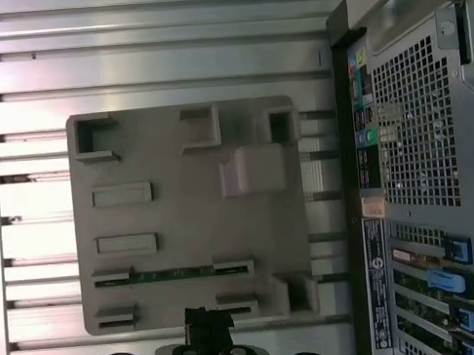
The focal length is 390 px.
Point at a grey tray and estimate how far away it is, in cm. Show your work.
Position in the image: (184, 184)
Edge pixels: (75, 226), (304, 202)
Size in the image = √((304 - 75)² + (226 - 202)²) = 230 px
Actual size ≈ 21.6 cm
Distance = focal length × actual size / size in the image = 390 × 21.6 / 230 = 36.6 cm
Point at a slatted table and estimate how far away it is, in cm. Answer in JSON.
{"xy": [166, 19], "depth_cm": 37.7}
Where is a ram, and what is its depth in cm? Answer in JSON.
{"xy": [166, 274], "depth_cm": 35.6}
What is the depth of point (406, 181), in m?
0.28
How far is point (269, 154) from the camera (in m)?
0.23
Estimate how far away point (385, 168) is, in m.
0.31
